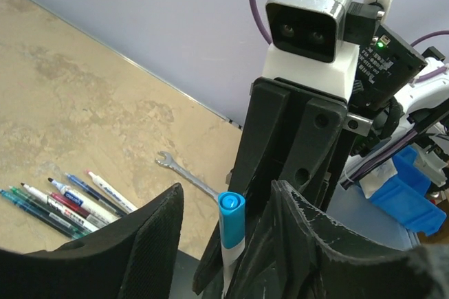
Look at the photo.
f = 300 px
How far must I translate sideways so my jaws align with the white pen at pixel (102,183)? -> Left 21.0 cm
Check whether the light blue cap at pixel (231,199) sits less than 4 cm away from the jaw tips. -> Yes
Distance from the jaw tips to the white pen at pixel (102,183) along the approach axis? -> About 16.1 cm
